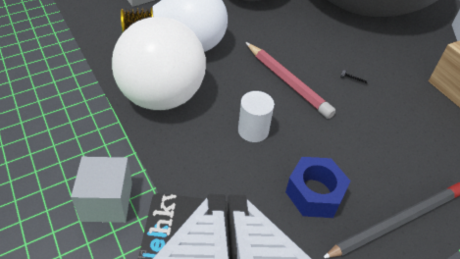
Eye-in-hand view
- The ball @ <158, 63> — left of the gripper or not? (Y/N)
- Y
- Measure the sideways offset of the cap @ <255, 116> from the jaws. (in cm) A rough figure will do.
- That's 3 cm right.
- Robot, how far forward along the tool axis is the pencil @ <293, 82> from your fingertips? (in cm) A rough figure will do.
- 19 cm more.
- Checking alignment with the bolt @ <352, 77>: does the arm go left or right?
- It's right for the bolt @ <352, 77>.
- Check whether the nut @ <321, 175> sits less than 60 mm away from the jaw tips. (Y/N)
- N
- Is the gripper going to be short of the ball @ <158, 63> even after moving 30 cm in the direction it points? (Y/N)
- N
